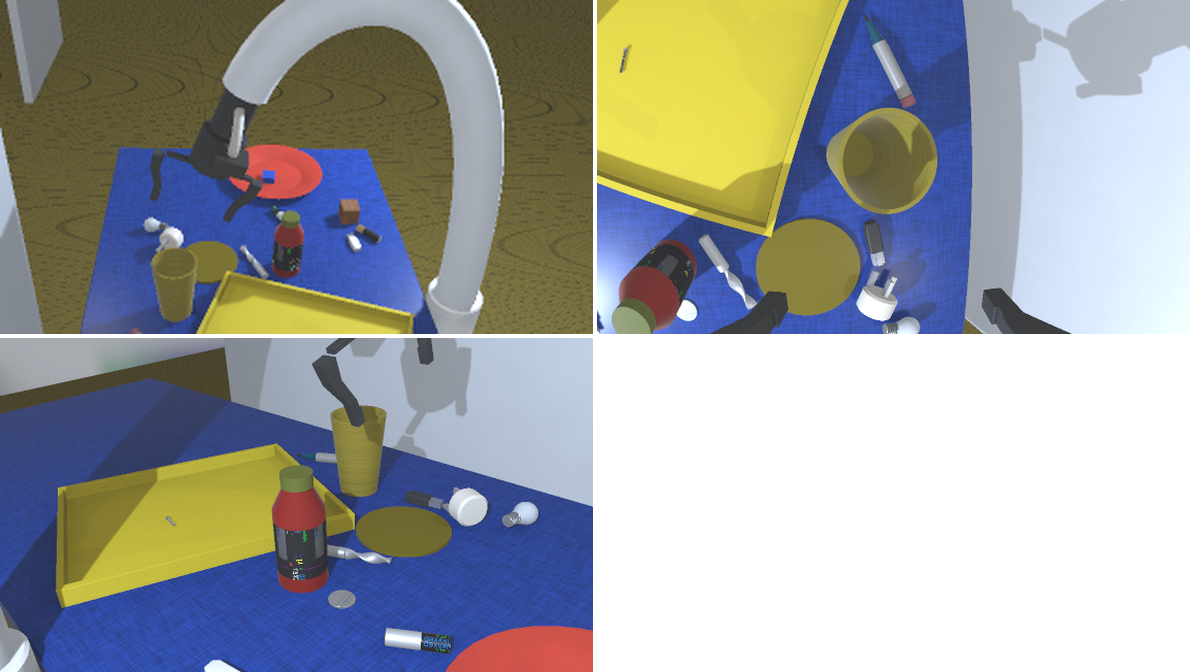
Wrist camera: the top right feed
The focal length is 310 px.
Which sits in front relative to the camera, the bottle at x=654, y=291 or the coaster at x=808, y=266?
The bottle
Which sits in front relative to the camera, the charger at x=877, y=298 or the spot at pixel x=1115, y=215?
The charger at x=877, y=298
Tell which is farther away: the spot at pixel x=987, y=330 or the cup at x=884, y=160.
The spot at pixel x=987, y=330
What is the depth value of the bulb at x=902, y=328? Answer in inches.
12 in
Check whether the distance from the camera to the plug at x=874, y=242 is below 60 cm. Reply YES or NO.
YES
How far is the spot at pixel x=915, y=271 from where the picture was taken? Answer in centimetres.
33 cm
